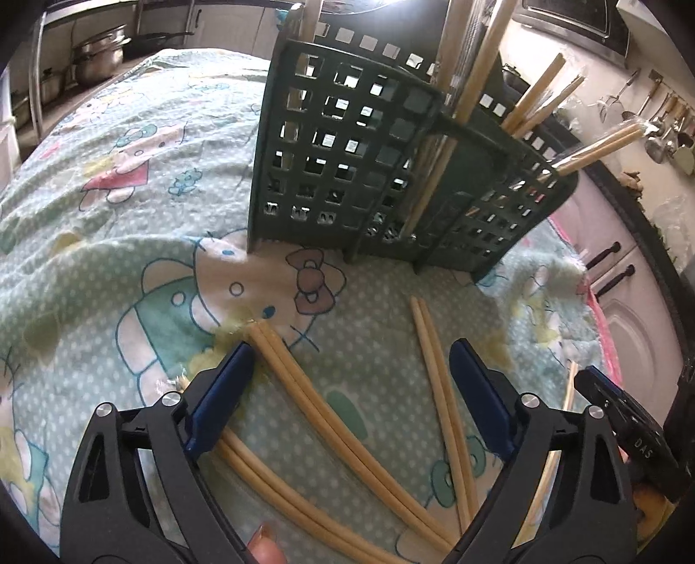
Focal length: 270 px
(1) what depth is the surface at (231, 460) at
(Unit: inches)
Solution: The camera is 3.1 inches from the surface at (231, 460).
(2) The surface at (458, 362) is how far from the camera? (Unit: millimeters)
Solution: About 102 millimeters from the camera.
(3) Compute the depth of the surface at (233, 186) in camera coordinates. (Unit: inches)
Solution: It's 6.2 inches away.
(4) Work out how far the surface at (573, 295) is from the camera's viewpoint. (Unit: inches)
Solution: Somewhere near 10.6 inches.
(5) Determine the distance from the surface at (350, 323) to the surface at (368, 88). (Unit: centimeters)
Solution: It's about 10.6 centimeters.
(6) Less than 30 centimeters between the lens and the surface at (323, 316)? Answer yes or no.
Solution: Yes
